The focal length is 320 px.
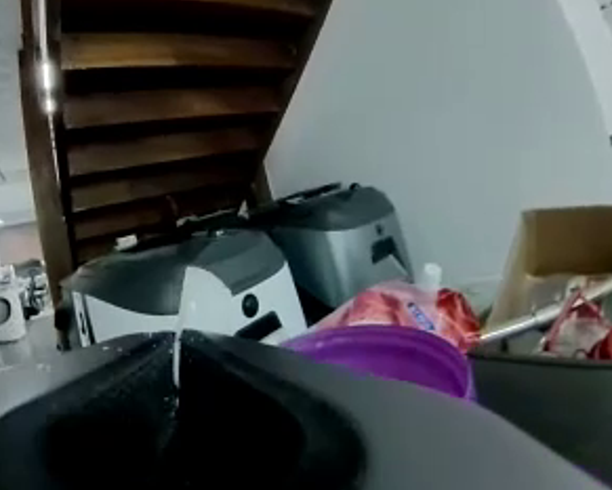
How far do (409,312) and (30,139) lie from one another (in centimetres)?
180.0

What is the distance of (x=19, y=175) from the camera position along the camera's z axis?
10.363ft

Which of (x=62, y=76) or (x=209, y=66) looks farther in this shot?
(x=209, y=66)

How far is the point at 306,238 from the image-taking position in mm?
1170

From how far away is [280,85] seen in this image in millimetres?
1650

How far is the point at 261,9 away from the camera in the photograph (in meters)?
1.117

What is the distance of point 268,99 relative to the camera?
1649mm

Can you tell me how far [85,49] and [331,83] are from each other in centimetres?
114.1

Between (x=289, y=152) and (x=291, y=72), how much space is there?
45.6cm

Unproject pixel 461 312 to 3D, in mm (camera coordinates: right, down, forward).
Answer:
(186, 82, 399)

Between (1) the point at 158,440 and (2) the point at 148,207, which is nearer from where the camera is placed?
(1) the point at 158,440

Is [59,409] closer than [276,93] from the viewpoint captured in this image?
Yes

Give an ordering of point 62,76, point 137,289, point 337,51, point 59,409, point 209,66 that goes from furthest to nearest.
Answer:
point 337,51 → point 209,66 → point 62,76 → point 137,289 → point 59,409

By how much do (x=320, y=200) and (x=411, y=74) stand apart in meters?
0.652

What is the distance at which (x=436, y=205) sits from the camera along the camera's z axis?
1394mm

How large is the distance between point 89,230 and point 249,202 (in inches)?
43.81

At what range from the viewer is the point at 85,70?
82.0 centimetres

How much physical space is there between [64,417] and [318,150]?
1.724 m

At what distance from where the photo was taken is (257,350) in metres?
0.098

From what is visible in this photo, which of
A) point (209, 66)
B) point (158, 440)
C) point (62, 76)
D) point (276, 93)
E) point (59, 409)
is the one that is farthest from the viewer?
point (276, 93)

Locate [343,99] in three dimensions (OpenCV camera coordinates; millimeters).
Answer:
(213, -675, 1481)

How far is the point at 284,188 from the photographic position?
1.953 metres

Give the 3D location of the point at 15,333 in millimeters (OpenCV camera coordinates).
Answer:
(-3453, 1358, 2905)
